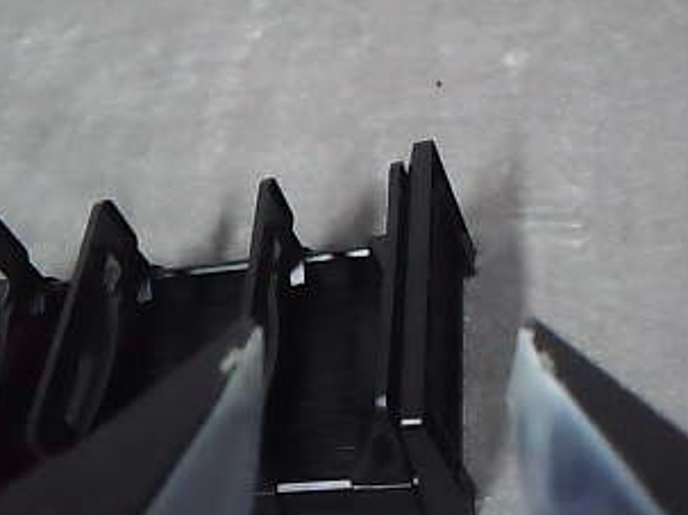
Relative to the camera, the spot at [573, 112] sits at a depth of 473 millimeters.
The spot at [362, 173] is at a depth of 493 millimeters.
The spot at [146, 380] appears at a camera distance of 442 millimeters.
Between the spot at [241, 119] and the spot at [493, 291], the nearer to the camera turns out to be the spot at [493, 291].
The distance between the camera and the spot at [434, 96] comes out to 506 millimeters.
